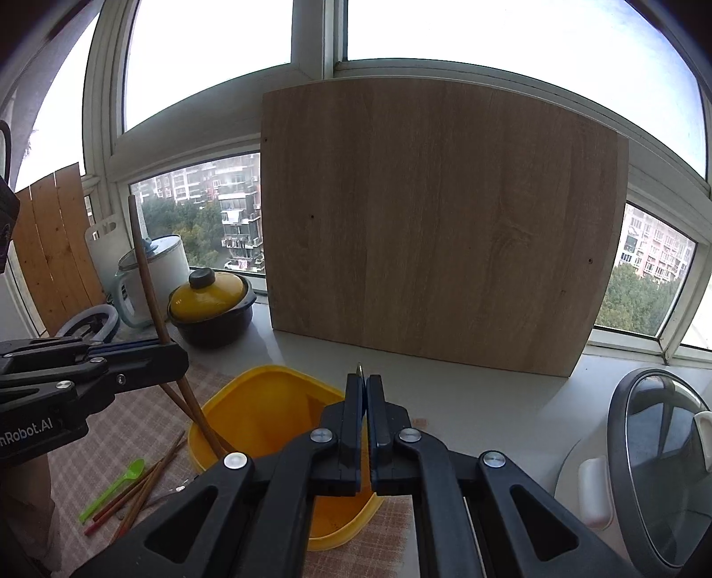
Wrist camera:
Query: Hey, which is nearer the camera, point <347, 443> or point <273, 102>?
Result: point <347, 443>
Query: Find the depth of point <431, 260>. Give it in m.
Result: 0.357 m
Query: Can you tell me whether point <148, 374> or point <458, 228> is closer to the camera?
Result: point <148, 374>
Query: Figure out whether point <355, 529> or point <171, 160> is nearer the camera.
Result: point <355, 529>
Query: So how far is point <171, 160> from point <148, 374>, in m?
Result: 0.582 m
